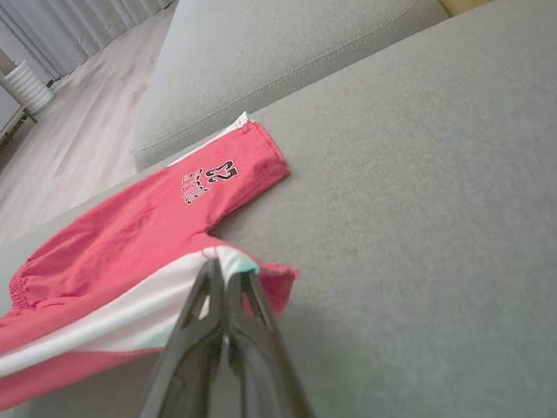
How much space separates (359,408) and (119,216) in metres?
0.27

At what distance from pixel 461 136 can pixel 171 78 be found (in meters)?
0.60

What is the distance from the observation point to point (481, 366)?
191mm

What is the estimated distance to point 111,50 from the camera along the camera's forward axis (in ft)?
10.49

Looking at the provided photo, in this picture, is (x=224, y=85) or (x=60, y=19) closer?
(x=224, y=85)

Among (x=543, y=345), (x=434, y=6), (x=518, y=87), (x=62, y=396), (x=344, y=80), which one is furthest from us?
(x=434, y=6)

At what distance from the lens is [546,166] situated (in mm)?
251

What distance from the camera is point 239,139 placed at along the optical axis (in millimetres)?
378

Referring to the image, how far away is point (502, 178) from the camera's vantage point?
25.6 cm

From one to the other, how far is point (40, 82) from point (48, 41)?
681mm

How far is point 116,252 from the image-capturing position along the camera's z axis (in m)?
0.32

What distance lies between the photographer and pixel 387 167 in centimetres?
29.9

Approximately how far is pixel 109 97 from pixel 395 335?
245.1 centimetres

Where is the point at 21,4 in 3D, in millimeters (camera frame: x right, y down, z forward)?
(-2299, -1862, 3143)

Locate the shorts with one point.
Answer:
(115, 262)

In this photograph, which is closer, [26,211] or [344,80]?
[344,80]

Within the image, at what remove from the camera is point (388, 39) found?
22.36 inches

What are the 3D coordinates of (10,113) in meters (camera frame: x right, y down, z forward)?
(-1.977, -0.719, 2.539)
